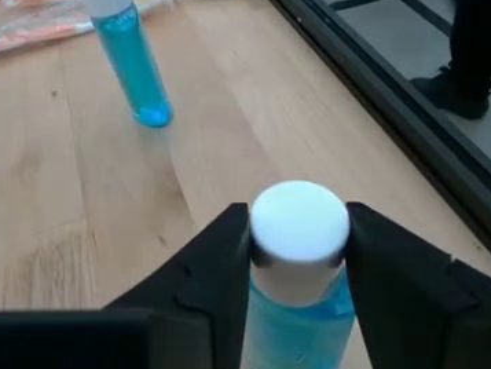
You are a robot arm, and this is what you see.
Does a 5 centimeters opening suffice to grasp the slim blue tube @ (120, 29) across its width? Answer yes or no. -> yes
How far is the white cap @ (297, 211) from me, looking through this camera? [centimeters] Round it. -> 10
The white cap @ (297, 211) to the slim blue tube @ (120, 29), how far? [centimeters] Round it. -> 15
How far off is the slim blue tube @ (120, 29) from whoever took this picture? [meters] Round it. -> 0.21
